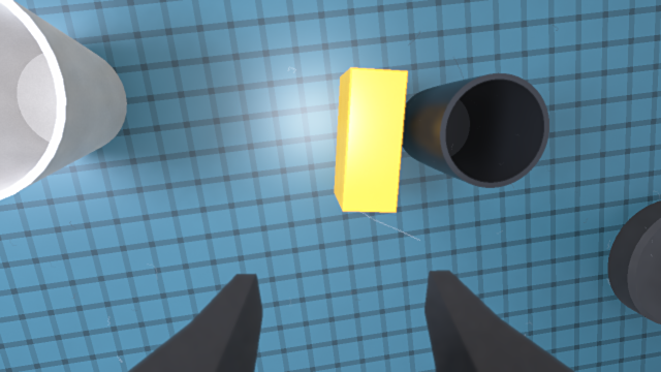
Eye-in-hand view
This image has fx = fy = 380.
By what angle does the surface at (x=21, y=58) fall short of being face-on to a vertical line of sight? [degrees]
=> 81
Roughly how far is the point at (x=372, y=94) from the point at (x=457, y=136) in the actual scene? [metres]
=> 0.083
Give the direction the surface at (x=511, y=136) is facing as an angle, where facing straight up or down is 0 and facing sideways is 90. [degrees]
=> 90
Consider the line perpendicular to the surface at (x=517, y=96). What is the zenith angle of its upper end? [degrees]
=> 90
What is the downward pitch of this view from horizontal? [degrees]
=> 78
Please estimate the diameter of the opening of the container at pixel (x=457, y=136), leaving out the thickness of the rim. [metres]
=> 0.046
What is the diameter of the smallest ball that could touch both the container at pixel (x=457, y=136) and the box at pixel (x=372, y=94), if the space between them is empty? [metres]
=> 0.009
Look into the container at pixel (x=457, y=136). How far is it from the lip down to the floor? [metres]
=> 0.074
